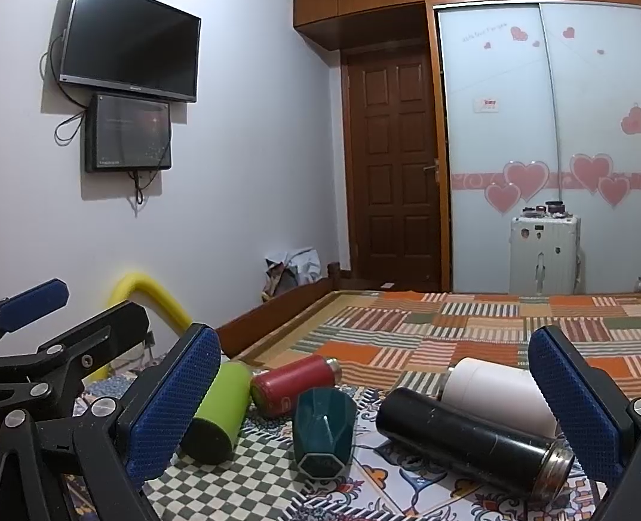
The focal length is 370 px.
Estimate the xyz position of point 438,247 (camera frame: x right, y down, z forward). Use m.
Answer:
(0.946, -0.097, 2.882)

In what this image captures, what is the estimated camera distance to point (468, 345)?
1015mm

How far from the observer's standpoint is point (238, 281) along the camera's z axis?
207.3 centimetres

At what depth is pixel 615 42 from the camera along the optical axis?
143.6cm

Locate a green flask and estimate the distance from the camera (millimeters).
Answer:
(219,411), 390 millimeters

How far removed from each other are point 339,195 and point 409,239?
73.1cm

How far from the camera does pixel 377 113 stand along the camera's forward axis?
2.909 metres

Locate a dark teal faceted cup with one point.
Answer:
(324, 432)

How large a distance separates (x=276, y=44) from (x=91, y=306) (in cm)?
204.0

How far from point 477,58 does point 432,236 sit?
57.05 inches

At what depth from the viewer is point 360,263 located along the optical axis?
3.259 m

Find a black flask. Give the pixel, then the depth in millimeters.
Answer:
[473,438], 295 millimeters

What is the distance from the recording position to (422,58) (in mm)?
2615

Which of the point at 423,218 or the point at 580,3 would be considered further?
the point at 423,218

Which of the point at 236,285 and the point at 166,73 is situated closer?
the point at 166,73

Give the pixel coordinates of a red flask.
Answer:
[294,384]

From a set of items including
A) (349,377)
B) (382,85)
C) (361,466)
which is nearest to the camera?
(361,466)

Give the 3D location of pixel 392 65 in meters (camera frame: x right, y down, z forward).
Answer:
(0.572, -1.631, 2.749)

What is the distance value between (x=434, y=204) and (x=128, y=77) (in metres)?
2.370

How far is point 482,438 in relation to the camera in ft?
0.950

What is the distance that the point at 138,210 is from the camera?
4.696 ft
